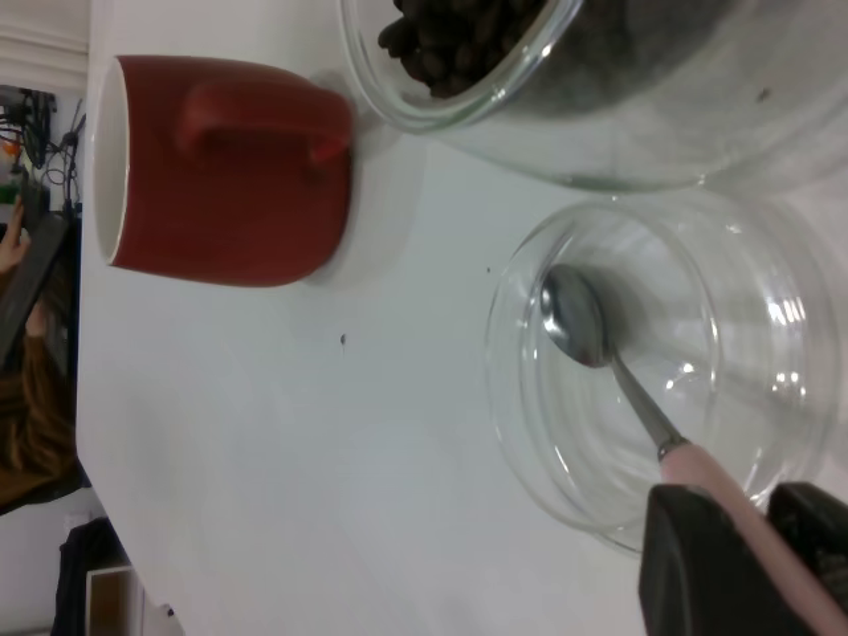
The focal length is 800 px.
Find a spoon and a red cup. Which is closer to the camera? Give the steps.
Spoon: pixel (575, 323), depth ≈ 20.3 cm
Red cup: pixel (221, 155), depth ≈ 28.7 cm
Depths: 20.3 < 28.7
Closer: spoon
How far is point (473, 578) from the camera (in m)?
0.257
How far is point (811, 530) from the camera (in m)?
0.113
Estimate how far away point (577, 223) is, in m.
0.214
